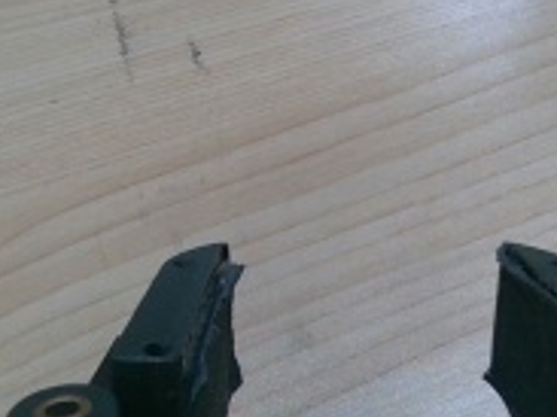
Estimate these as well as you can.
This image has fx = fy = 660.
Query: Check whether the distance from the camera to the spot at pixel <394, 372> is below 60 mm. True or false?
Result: False.
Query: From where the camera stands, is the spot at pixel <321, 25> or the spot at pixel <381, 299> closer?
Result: I'd say the spot at pixel <381, 299>.
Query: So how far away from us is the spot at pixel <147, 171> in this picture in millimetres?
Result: 183 mm.
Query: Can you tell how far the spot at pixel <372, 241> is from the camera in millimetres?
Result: About 162 mm.
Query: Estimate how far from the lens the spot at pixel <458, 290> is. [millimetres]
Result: Roughly 152 mm.
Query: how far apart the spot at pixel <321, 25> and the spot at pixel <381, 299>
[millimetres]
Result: Roughly 97 mm in a straight line.
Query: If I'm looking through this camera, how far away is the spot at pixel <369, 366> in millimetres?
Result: 143 mm from the camera.
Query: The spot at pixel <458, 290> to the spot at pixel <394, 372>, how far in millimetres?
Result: About 26 mm apart.
